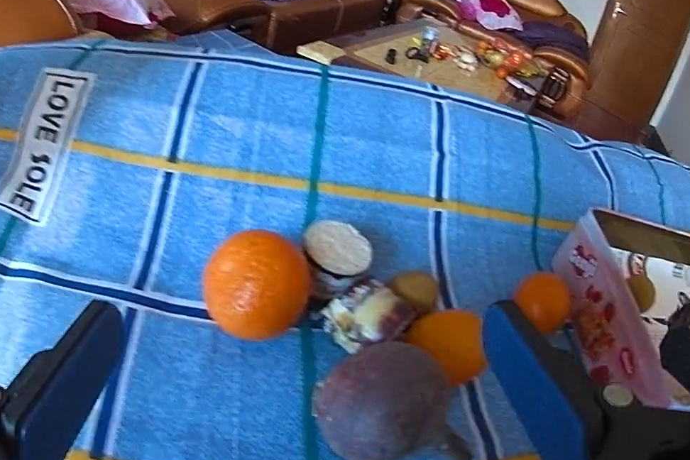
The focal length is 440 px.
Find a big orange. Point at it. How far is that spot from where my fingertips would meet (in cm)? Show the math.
Where the fingertips would meet: at (300, 293), depth: about 13.1 cm
Big orange: at (255, 294), depth: about 16.5 cm
Ahead = object depth - fingertip depth = 16.5 - 13.1 = 3.4 cm
Right of the fingertips: about -1.8 cm
Down from the fingertips: about 1.0 cm
Distance = sqrt(ahead^2 + right^2 + down^2) = sqrt(3.4^2 + (-1.8)^2 + 1.0^2) = 4.0 cm
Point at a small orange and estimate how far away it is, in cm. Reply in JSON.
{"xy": [542, 299], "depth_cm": 19.8}
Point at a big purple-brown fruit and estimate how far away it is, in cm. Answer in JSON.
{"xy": [382, 400], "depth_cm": 12.5}
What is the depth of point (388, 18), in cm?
316.4
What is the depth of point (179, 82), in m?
0.25
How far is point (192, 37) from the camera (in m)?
1.32
